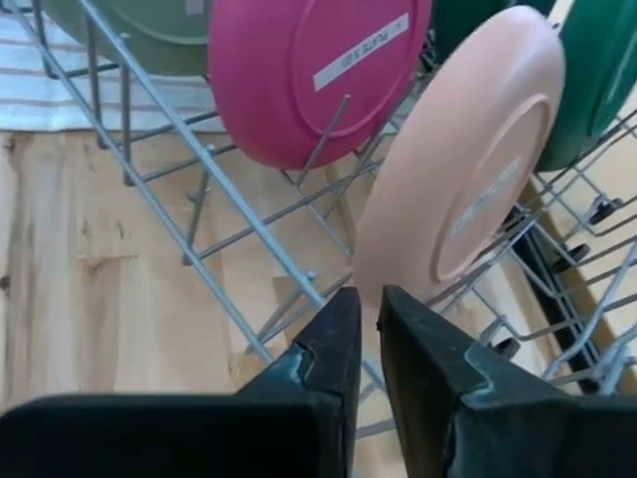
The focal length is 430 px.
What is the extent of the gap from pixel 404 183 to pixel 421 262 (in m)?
0.04

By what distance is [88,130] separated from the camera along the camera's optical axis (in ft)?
1.11

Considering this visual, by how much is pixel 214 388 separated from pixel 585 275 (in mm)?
411

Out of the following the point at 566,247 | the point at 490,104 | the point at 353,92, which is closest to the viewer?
the point at 490,104

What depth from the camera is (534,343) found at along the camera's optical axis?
1.301 feet

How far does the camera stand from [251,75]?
23.6 cm

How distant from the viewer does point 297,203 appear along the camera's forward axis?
14.51 inches

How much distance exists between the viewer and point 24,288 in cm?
27.0

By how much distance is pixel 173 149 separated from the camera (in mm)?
360

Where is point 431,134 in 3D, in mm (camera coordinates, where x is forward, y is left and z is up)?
(188, -50, 46)

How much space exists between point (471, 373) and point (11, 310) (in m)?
0.29

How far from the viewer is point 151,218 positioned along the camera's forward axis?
32.3cm

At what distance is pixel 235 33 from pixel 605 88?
329 mm

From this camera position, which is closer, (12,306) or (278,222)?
(12,306)

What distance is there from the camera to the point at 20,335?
257 mm

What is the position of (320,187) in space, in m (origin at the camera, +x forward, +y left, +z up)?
(0.396, -0.002, 0.047)
